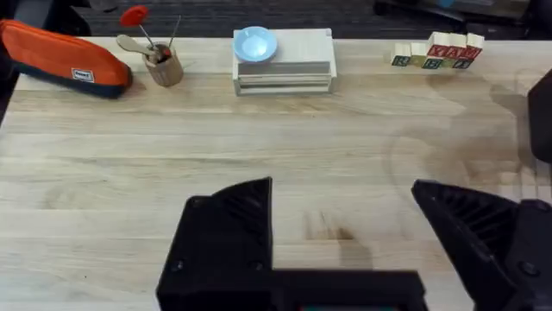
What's the range from the camera to the orange pouch?
(A) 55.1 cm
(B) 36.1 cm
(A)
The light blue dish is how far from the camera?
(A) 388.5 cm
(B) 57.0 cm
(C) 108.1 cm
(D) 204.9 cm
(B)
How about the light blue dish, does it exceed 20 cm across?
(A) Yes
(B) No
(B)
